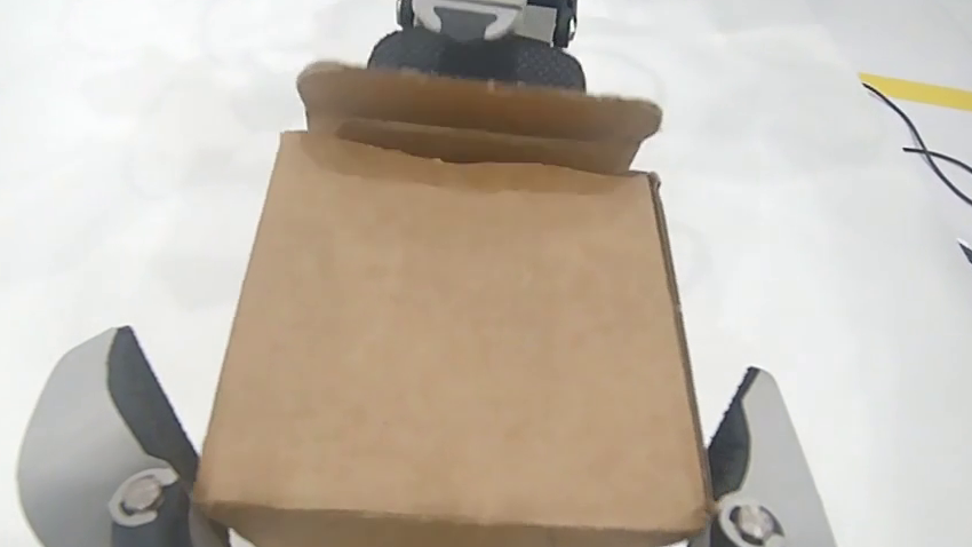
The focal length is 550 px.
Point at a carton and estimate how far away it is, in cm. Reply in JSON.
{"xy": [452, 350], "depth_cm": 9.3}
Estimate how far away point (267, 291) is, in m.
0.099
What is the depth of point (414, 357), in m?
0.092
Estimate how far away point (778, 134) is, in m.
0.282
